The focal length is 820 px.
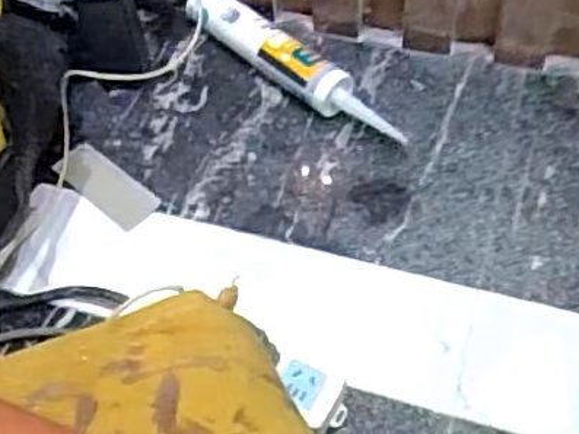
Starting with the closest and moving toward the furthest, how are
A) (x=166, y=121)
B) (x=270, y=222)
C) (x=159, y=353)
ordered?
1. (x=159, y=353)
2. (x=270, y=222)
3. (x=166, y=121)

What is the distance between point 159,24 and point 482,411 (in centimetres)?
57.2

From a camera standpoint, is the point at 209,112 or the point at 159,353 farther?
the point at 209,112

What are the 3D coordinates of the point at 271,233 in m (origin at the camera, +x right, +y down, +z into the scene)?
(-0.017, 0.016, 0.780)

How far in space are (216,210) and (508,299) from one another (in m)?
0.284

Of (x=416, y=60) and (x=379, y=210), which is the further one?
(x=416, y=60)

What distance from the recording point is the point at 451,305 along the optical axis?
730 mm

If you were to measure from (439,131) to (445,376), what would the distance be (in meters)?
0.273

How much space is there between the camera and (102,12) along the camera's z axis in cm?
89.5

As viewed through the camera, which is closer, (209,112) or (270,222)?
(270,222)

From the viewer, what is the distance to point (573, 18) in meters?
0.860

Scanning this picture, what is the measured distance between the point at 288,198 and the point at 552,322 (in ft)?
0.874

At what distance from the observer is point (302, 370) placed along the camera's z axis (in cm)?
66.4

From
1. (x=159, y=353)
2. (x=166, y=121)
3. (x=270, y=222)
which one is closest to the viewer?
(x=159, y=353)

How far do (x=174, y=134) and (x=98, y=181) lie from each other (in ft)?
0.313

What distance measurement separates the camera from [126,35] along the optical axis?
0.915 metres

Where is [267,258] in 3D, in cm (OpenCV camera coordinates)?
(-2.0, 3.9, 76.5)

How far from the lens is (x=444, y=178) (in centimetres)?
81.5

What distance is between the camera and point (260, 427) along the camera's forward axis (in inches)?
17.02

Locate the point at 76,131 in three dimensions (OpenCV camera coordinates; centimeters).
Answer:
(-22.4, -9.0, 85.8)

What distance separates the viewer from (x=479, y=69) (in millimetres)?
898

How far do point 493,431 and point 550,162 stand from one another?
0.949ft

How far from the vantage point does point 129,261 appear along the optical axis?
30.48 inches
